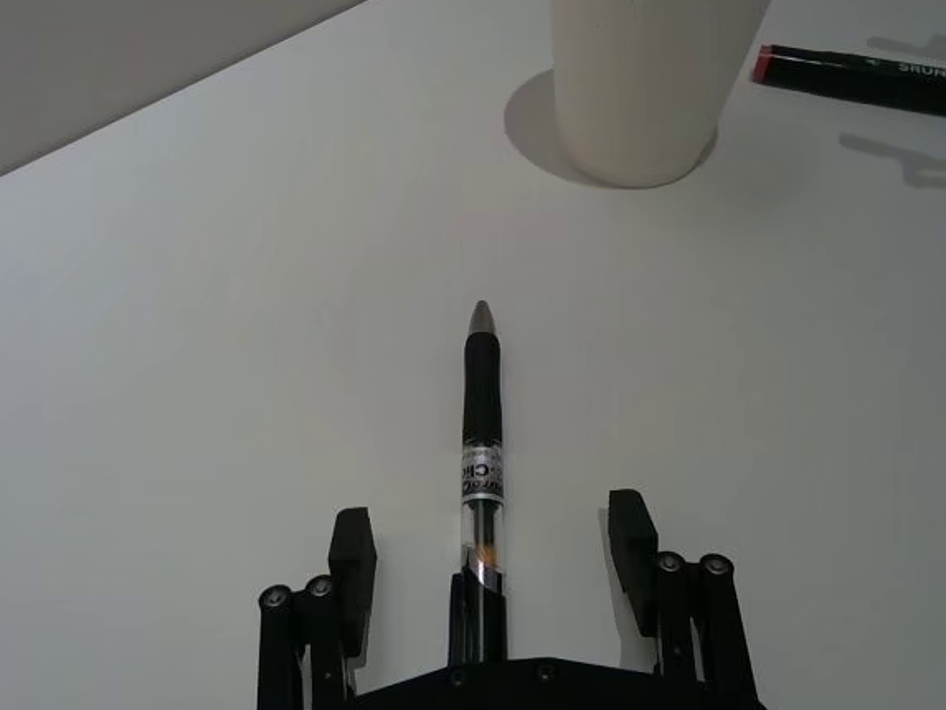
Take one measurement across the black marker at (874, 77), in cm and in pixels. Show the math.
Actual size ≈ 2.0 cm
Edges: (869, 105), (878, 58)
Size in the image = sqrt((878 - 869)^2 + (105 - 58)^2) = 48 px
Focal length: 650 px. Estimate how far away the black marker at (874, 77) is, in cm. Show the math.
Depth = focal length * actual size / size in the image = 650 * 2.0 / 48 = 27.1 cm
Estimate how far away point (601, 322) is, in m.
0.228
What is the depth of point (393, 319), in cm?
22.8
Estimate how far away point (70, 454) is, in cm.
19.9
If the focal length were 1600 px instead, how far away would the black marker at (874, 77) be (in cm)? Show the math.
Depth = focal length * actual size / size in the image = 1600 * 2.0 / 48 = 66.7 cm
